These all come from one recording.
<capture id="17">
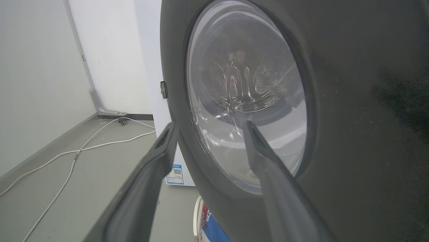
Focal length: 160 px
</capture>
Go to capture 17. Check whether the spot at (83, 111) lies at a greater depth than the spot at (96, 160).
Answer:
Yes
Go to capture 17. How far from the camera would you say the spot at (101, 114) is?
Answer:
About 121.0 cm from the camera.
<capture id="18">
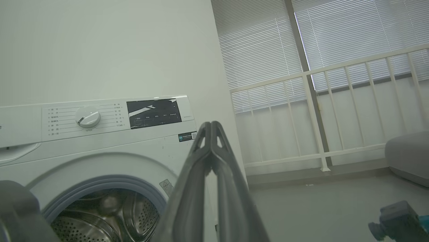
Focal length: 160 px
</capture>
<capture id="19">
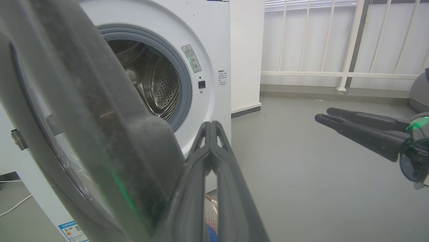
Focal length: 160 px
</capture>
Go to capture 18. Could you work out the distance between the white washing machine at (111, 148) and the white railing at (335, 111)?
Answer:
Looks like 171.1 cm.
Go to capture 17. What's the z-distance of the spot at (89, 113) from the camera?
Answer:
Roughly 113.2 cm.
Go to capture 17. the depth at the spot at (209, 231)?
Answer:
It's 44.0 cm away.
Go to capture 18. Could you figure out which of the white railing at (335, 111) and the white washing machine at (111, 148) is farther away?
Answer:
Probably the white railing.
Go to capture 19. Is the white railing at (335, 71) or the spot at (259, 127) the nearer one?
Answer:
the spot at (259, 127)
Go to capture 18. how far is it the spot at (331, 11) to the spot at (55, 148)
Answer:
About 200.6 cm apart.
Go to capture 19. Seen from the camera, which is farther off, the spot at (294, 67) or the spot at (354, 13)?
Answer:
The spot at (294, 67) is deeper.
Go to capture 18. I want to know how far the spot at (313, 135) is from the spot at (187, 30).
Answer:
Best guess: 140.6 cm.
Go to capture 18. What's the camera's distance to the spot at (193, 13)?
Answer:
The depth is 121.1 cm.
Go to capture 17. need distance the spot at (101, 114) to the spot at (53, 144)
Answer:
Looks like 35.2 cm.
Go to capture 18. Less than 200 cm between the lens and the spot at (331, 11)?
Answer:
Yes
